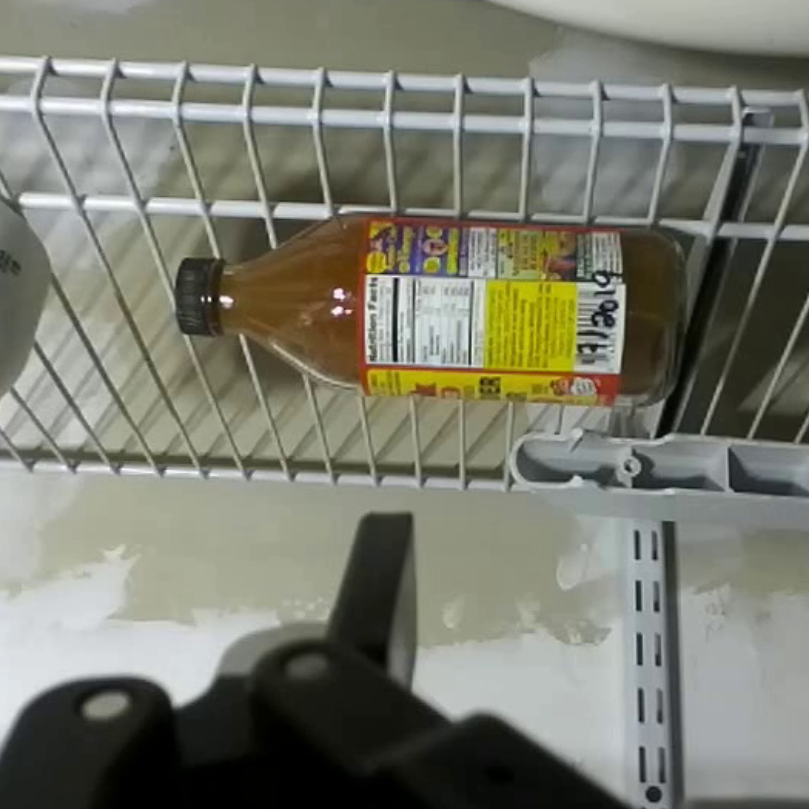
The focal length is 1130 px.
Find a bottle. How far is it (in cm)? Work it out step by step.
Pixel: (410, 305)
Edge pixels: (177, 293), (680, 321)
Size in the image = sqrt((680 - 177)^2 + (321 - 293)^2) = 504 px
True size: about 18.9 cm
Distance from the camera = focal length * true size / size in the image = 1130 * 18.9 / 504 = 42.4 cm
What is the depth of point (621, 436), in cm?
61.4
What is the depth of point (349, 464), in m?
0.660
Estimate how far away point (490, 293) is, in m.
0.408
